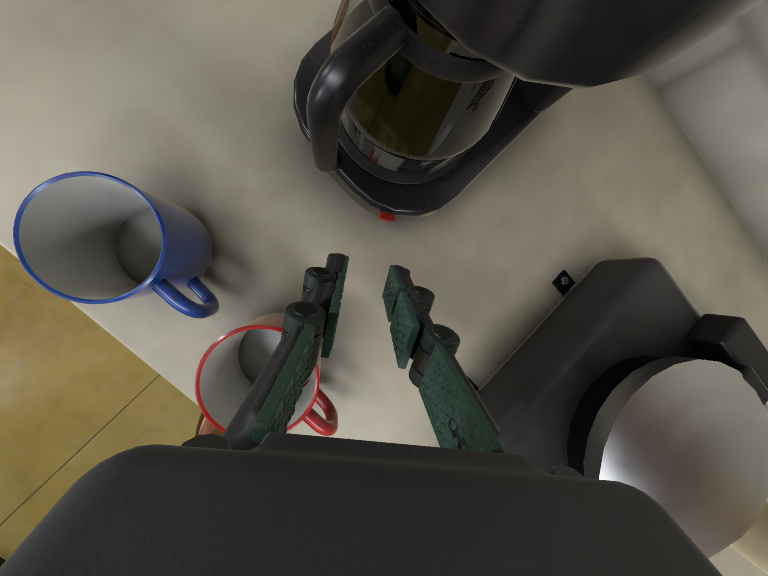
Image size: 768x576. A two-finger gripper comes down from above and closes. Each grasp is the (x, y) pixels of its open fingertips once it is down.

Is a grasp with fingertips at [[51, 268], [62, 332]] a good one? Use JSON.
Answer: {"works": false, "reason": "finger_hits_object"}

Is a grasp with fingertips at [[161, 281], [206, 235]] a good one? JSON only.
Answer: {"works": false, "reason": "finger_hits_object"}

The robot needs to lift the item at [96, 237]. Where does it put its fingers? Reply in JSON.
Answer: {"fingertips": [[133, 310], [178, 198]]}

